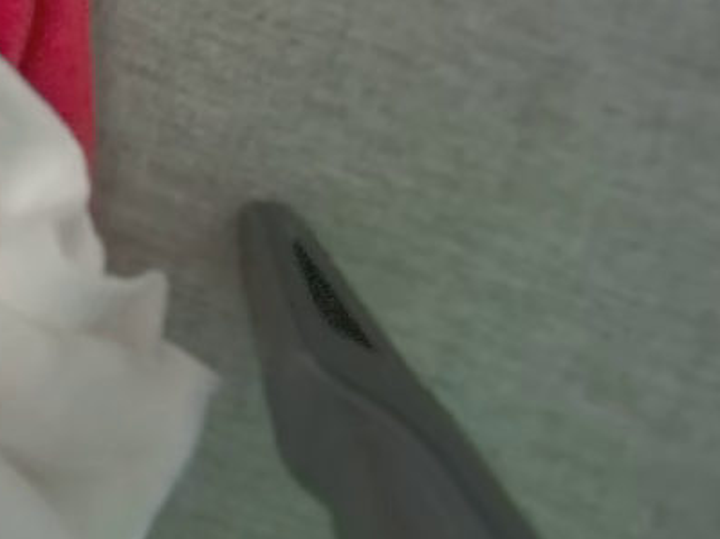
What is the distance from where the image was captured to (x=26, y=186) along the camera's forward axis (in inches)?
3.27

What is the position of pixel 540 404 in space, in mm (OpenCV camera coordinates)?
(19, 15, 114)

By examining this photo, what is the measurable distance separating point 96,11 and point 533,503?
0.075 meters

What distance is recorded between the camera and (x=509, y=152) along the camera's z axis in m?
0.110

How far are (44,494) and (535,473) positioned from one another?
0.186 ft

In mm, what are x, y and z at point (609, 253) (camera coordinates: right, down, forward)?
(27, -2, 114)

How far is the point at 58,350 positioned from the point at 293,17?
46 millimetres

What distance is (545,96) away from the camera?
11.0 centimetres

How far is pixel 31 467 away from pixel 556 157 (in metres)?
0.068

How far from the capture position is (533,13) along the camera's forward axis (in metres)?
0.109

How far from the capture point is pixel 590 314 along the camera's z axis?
0.114 metres

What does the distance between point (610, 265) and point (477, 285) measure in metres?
0.015

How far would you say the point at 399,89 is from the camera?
0.348ft

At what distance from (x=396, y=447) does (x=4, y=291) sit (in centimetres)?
3.9

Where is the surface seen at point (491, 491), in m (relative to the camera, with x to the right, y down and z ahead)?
(0.009, 0.017, 0.079)

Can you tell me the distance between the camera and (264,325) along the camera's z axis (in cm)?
9.3

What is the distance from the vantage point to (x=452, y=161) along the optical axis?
10.8 cm

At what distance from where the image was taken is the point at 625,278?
115mm
